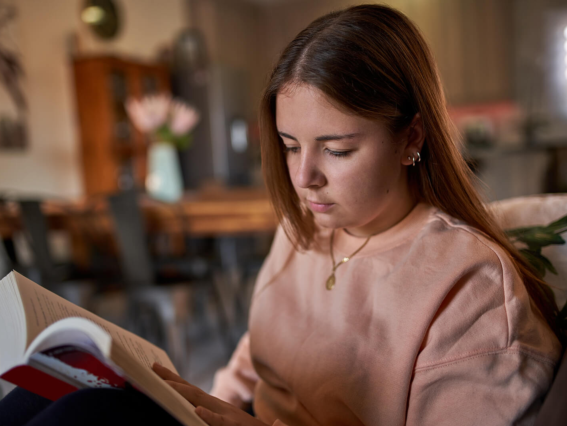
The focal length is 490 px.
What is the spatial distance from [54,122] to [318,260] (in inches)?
153

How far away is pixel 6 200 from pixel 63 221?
352 millimetres

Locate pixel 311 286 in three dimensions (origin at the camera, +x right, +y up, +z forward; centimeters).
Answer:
(5, -12, 82)

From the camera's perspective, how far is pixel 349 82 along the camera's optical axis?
636 millimetres

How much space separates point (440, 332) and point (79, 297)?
7.29ft

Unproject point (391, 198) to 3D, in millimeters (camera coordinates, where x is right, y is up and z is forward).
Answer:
(159, 21, 724)

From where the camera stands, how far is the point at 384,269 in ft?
2.38

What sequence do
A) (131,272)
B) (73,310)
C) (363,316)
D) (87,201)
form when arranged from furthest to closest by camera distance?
(87,201)
(131,272)
(363,316)
(73,310)

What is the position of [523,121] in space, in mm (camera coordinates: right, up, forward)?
(2429, 920, 4987)

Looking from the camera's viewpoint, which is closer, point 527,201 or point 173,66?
point 527,201

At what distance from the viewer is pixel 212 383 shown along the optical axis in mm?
2060

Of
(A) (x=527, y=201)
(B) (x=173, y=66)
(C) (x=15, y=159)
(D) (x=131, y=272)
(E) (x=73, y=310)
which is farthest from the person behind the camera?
(B) (x=173, y=66)

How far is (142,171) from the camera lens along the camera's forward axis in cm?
473

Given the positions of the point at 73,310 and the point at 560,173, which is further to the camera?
the point at 560,173

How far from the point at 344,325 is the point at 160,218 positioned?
174 centimetres

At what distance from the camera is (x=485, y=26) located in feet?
16.6

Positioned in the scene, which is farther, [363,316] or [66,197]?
[66,197]

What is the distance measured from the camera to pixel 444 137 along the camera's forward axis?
2.27 ft

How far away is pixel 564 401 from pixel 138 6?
5.46 metres

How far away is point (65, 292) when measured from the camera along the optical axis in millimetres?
2354

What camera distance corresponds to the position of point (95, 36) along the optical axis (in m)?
4.41

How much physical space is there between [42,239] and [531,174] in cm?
247

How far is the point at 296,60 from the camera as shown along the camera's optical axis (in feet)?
2.27
